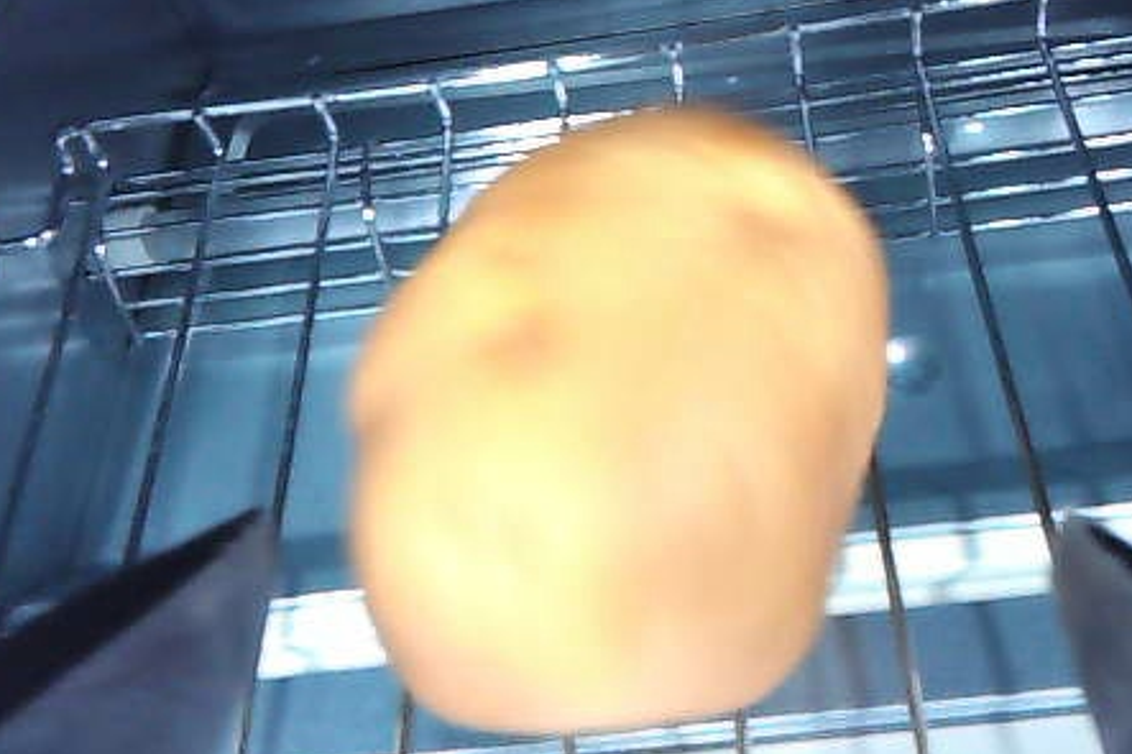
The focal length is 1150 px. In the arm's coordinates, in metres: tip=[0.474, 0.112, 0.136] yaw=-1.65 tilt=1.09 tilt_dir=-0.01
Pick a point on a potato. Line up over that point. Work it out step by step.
Potato: pixel (619, 394)
Where the gripper would land: (681, 538)
Error right in the image ≈ -0.004 m
Error up in the image ≈ 0.006 m
Image right, in the arm's axes = (cos(yaw), sin(yaw)) = (cos(-1.65), sin(-1.65)) = (-0.079, -0.997)
Image up, in the arm's axes = (-sin(yaw), cos(yaw)) = (0.997, -0.079)
Move = error right × image right + error up × image up = -0.004 × (-0.079, -0.997) + 0.006 × (0.997, -0.079) = (0.006, 0.004) m
New position = tip + move = (0.474, 0.112) + (0.006, 0.004) = (0.480, 0.116) m
Length of the move = √(0.006² + 0.004²) = 0.007 m
Lined up to begin with (within 0.02 m)? 0.007 < 0.02, so yes
